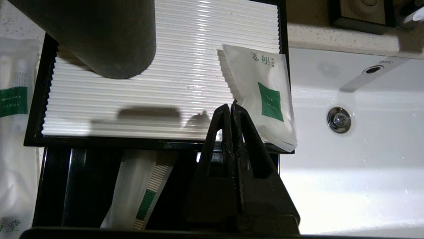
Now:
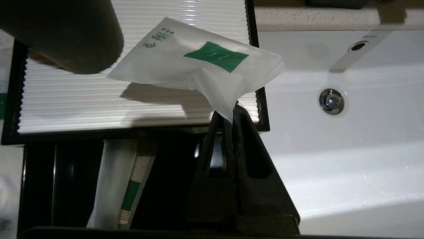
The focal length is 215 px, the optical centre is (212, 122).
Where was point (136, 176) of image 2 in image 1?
[152, 185]
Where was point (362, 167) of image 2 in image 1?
[364, 188]
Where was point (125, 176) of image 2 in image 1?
[142, 184]
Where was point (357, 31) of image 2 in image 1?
[375, 56]
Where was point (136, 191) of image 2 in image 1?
[151, 200]
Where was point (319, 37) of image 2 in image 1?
[338, 57]
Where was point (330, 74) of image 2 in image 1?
[340, 93]
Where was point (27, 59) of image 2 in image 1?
[56, 58]
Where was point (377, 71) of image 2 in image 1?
[385, 94]
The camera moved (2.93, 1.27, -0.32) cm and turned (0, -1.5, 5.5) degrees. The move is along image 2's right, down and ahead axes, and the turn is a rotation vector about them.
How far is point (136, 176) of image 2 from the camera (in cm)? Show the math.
Same point in image 1: (152, 185)
Lens distortion: small
Corrected for the turn = (152, 185) rotated by (0, 1.5, -5.5) degrees = (164, 190)
Shift in x = 164 − 136 = 28 px
Pixels from centre = 164 − 212 = -48 px
Depth = (focal length × move right − pixels from centre × move ahead) / shift = (215 × 2.93 − (-48) × (-0.32)) / 28 = (629.95 − 15.36) / 28 = 614.59 / 28 = 21.9 cm
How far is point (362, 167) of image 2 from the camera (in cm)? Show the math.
Same point in image 1: (364, 188)
Lens distortion: small
Corrected for the turn = (364, 188) rotated by (0, 1.5, -5.5) degrees = (378, 174)
Shift in x = 378 − 362 = 16 px
Pixels from centre = 378 − 212 = 166 px
Depth = (focal length × move right − pixels from centre × move ahead) / shift = (215 × 2.93 − 166 × (-0.32)) / 16 = (629.95 − (-53.12)) / 16 = 683.07 / 16 = 42.7 cm
